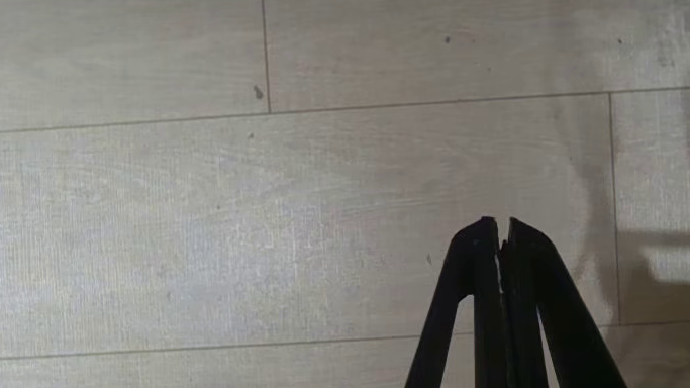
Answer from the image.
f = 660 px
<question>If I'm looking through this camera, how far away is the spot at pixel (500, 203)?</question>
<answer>54.6 cm.</answer>
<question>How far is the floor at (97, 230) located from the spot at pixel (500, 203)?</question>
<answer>34.8 cm.</answer>
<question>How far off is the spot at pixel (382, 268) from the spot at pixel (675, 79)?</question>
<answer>29.2 cm.</answer>
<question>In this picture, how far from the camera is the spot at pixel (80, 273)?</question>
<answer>60.3 cm.</answer>
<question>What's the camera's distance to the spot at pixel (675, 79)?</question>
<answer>52.8 cm.</answer>
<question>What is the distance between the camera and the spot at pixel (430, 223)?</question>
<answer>55.5 cm.</answer>
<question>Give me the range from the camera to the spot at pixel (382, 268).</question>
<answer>55.9 cm.</answer>
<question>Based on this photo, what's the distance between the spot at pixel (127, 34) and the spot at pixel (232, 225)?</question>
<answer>18.5 cm.</answer>
